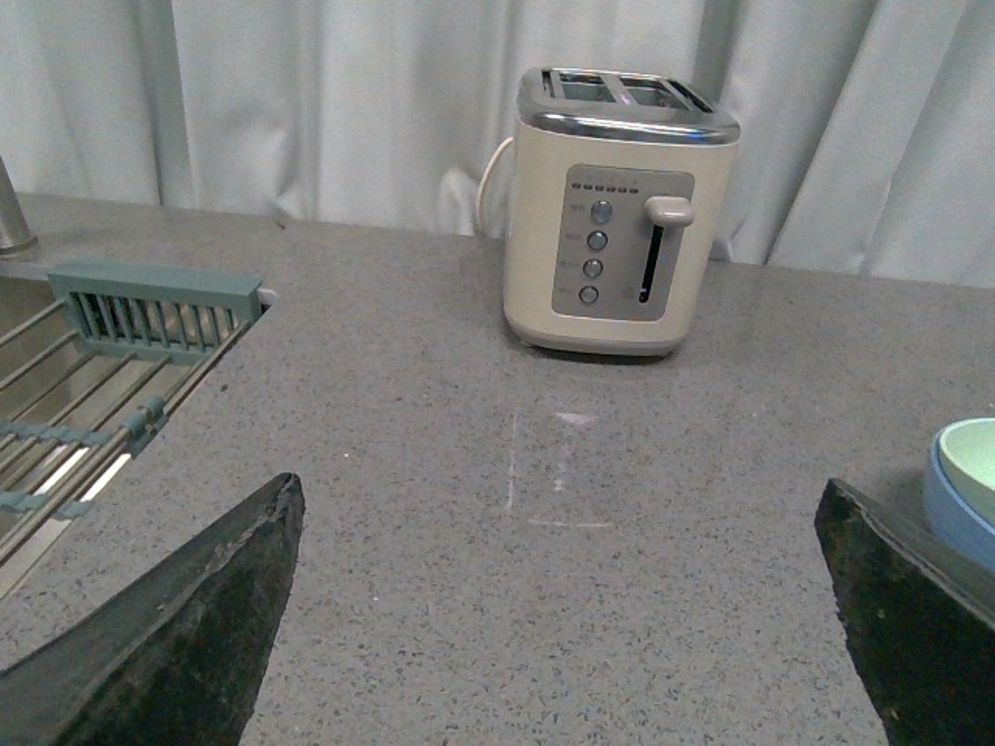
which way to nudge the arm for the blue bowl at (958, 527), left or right Right.
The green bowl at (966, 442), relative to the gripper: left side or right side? Right.
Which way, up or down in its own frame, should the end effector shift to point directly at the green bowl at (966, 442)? Down.
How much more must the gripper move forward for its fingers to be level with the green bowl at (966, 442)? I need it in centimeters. 22.2 cm.
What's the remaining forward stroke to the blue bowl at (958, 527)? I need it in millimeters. 153 mm.
